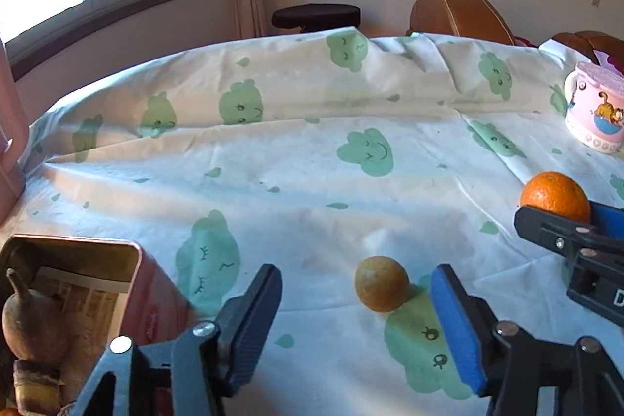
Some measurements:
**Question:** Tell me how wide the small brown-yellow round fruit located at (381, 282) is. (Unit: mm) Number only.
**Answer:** 25

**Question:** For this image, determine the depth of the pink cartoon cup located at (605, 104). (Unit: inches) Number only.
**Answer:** 9.2

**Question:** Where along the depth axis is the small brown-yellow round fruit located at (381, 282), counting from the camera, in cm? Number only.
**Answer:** 13.1

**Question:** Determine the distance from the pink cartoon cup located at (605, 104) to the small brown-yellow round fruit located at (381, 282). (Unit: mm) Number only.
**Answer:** 312

